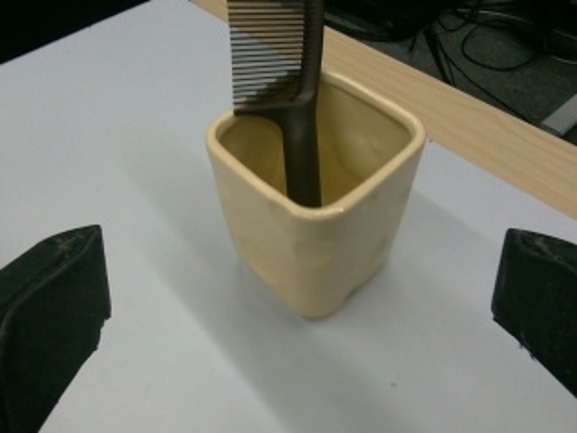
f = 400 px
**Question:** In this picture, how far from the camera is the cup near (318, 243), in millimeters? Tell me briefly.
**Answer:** From where the picture was taken, the cup near (318, 243) is about 168 mm away.

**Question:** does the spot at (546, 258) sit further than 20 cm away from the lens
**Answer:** Nope

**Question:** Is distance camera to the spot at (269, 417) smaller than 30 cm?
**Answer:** Yep

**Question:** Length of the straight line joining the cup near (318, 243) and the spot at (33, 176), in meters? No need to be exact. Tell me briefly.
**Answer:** The estimated distance from the spot at (33, 176) to the cup near (318, 243) is 0.28 m.

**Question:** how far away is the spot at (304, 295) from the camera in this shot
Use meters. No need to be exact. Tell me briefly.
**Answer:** In camera coordinates, the spot at (304, 295) has a depth of 0.21 m.

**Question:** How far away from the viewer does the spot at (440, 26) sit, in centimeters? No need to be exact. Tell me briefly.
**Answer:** The z-distance from the camera to the spot at (440, 26) is 163 cm.

